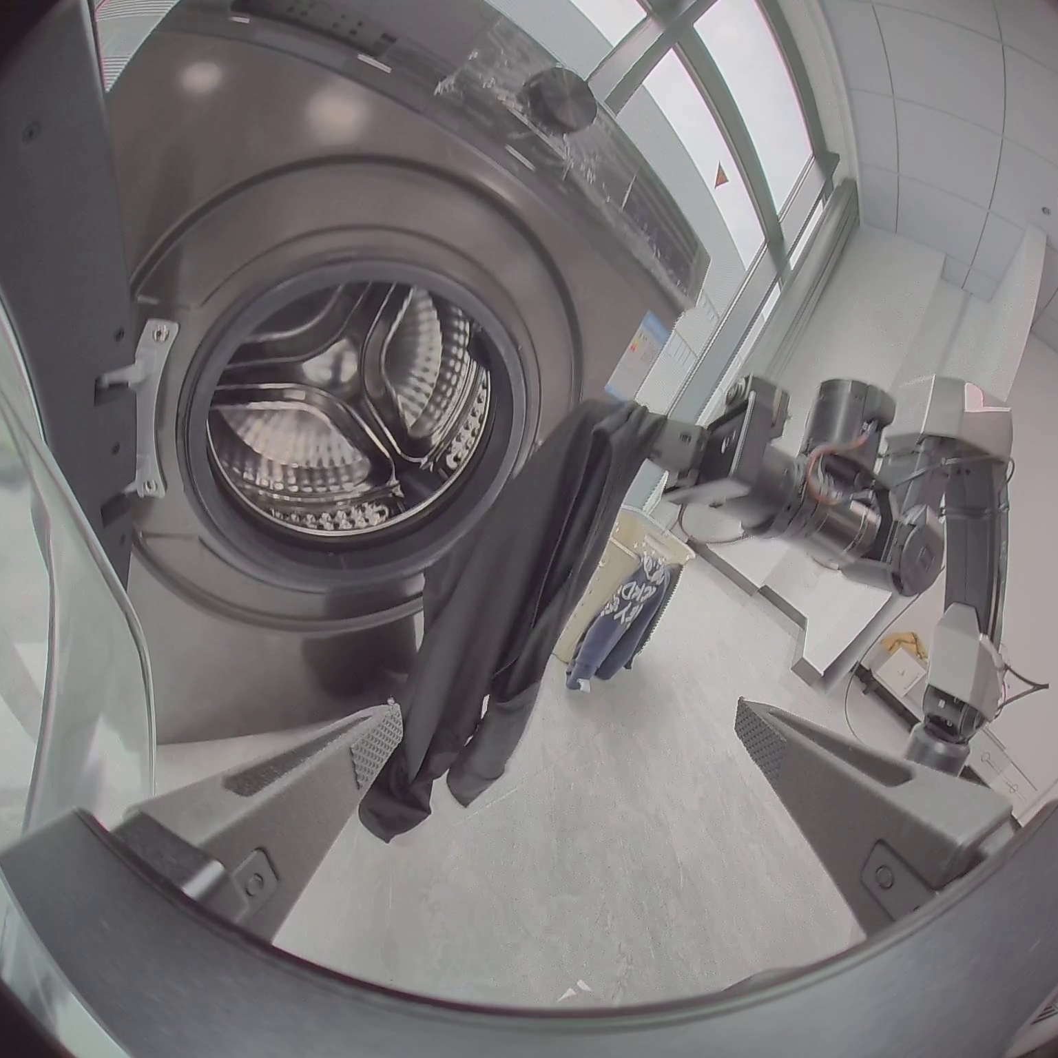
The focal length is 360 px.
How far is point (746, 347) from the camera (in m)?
1.890
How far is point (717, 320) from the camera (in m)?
1.765
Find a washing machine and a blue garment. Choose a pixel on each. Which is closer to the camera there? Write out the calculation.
Washing machine: at (398, 244), depth ≈ 20.1 cm
Blue garment: at (618, 629), depth ≈ 75.4 cm
Compare the depths: 20.1 < 75.4
Closer to the camera: washing machine
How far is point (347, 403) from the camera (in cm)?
49.1
